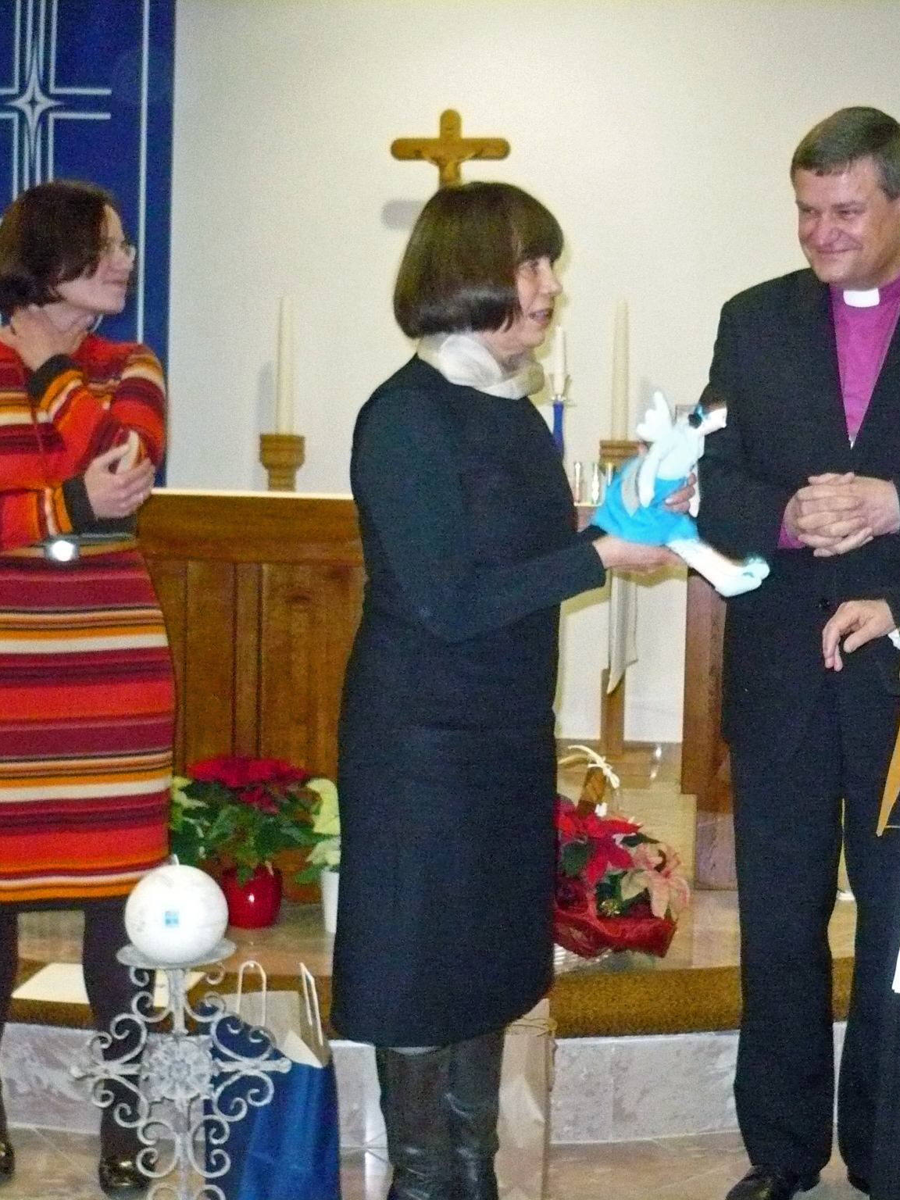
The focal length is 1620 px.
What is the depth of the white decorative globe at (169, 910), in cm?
210.0
